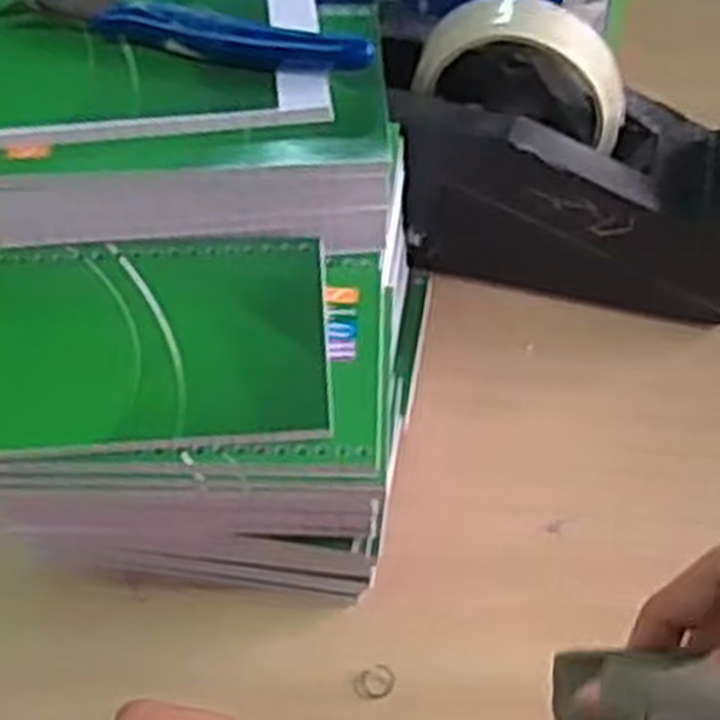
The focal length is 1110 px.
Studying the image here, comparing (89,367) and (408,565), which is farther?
(408,565)

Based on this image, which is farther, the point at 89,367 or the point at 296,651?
the point at 296,651

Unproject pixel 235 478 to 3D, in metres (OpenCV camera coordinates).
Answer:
(-0.039, 0.037, 0.350)

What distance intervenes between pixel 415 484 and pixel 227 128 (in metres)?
0.18

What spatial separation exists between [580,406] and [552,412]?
0.044ft

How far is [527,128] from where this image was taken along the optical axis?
1.521 ft

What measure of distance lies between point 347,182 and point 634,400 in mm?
187

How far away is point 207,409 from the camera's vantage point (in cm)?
35.2

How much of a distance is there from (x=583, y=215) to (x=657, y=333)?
0.253 ft

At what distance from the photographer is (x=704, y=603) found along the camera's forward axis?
1.121ft

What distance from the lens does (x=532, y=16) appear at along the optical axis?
1.521ft

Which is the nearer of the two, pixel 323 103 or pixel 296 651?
pixel 323 103

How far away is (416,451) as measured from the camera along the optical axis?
18.91 inches

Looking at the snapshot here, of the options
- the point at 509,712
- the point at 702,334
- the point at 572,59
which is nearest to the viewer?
the point at 509,712

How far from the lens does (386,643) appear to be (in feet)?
1.41

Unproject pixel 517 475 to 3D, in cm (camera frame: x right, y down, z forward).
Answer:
(6.8, 5.0, 47.4)

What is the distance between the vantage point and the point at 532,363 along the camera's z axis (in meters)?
0.51

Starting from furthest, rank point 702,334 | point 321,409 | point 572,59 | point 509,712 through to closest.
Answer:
point 702,334, point 572,59, point 509,712, point 321,409

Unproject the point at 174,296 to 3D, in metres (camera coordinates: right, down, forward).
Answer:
(-0.061, -0.021, 0.378)

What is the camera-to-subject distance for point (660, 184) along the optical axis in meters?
0.48

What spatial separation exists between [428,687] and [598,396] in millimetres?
156

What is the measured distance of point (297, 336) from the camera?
0.37 metres

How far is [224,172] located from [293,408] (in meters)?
0.09
